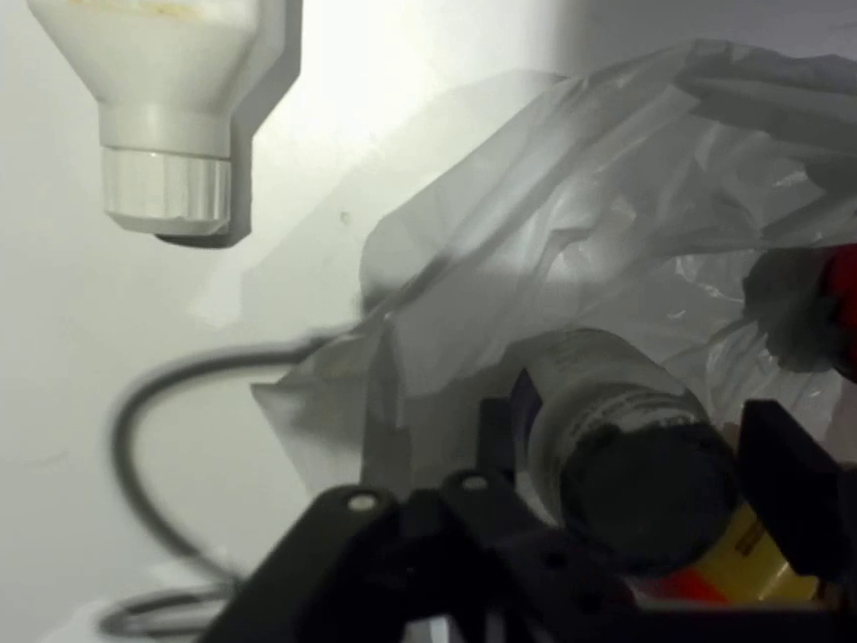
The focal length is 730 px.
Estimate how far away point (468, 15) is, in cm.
21.4
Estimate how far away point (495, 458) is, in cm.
13.5
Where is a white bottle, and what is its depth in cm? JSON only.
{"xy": [172, 44], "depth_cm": 17.6}
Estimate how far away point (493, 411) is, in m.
0.15
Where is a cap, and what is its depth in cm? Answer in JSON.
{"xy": [167, 190], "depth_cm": 18.6}
